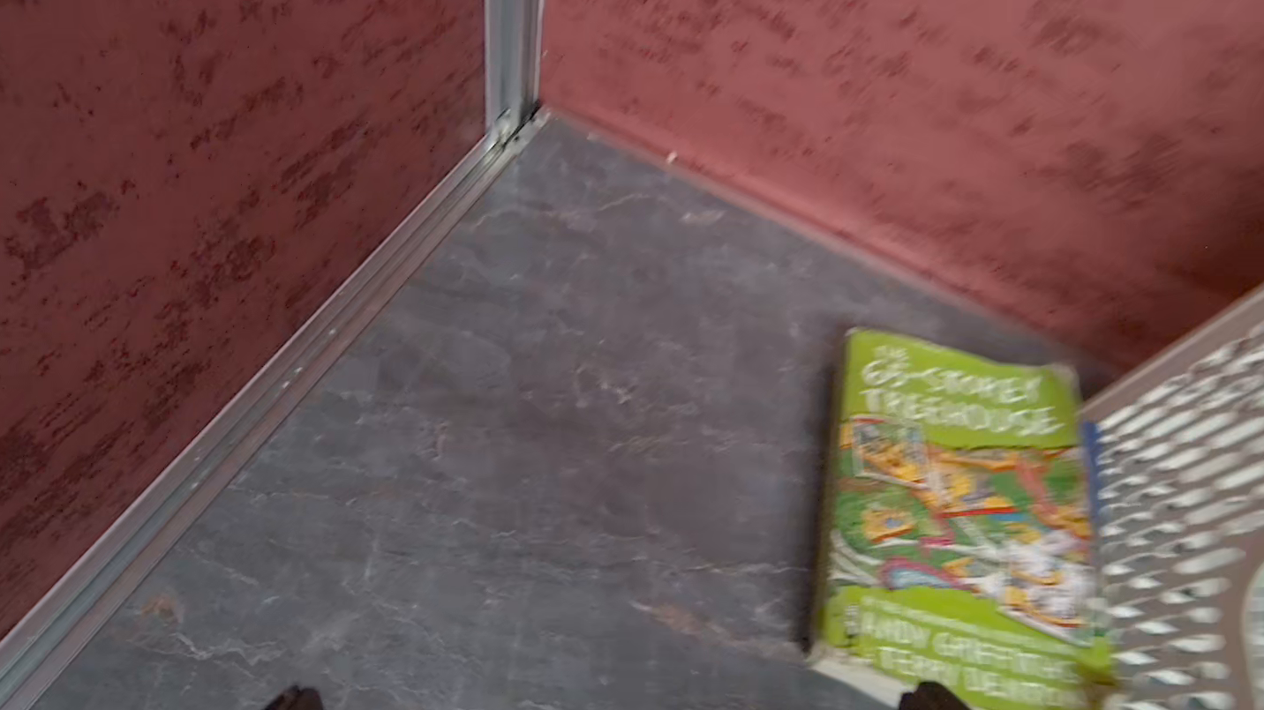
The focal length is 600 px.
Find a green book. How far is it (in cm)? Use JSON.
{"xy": [955, 564], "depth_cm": 29.9}
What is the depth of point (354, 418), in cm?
33.1
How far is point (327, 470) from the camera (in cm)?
31.4
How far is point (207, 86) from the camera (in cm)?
27.2
